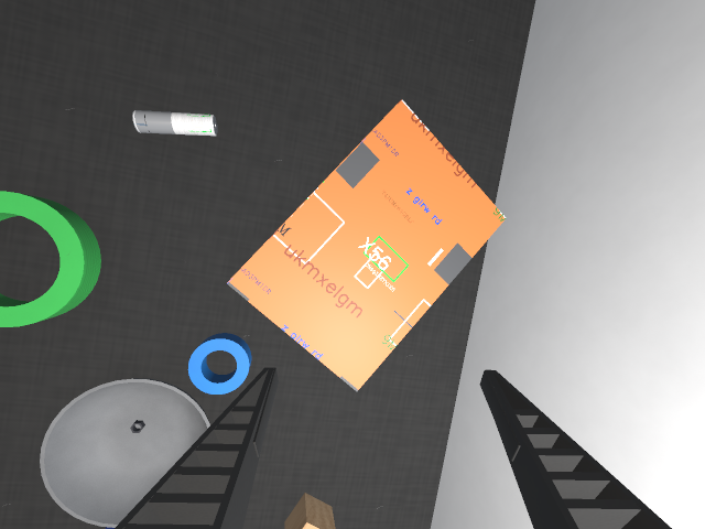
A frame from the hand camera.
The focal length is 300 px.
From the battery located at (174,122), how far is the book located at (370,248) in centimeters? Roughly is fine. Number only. 21
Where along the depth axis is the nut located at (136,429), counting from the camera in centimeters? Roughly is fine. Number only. 29
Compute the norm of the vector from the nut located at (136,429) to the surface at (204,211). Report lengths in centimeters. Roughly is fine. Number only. 22
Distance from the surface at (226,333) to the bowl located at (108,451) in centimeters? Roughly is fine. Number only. 15
